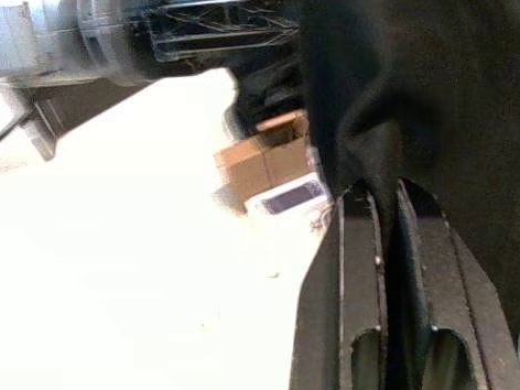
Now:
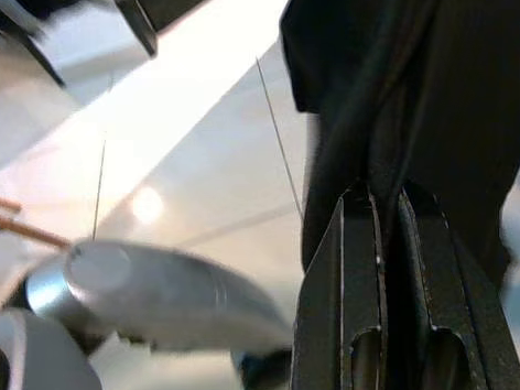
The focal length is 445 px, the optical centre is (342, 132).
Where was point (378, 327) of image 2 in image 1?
on the gripper
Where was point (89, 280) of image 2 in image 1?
out of view
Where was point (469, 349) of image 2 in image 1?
on the gripper
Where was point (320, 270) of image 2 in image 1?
on the gripper
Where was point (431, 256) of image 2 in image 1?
on the gripper
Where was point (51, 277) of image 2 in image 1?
out of view
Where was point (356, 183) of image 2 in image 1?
on the gripper
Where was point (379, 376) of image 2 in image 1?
on the gripper
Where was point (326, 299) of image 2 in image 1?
on the gripper
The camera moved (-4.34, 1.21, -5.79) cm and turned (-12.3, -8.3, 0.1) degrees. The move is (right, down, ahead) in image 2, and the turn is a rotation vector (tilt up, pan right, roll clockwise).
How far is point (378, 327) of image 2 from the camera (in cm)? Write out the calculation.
In image 1: it moves with the camera, so can't triangulate
Depth ≈ 6.4 cm
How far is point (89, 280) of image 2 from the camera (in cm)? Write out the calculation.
In image 1: out of view, so can't triangulate
Depth ≈ 36.4 cm
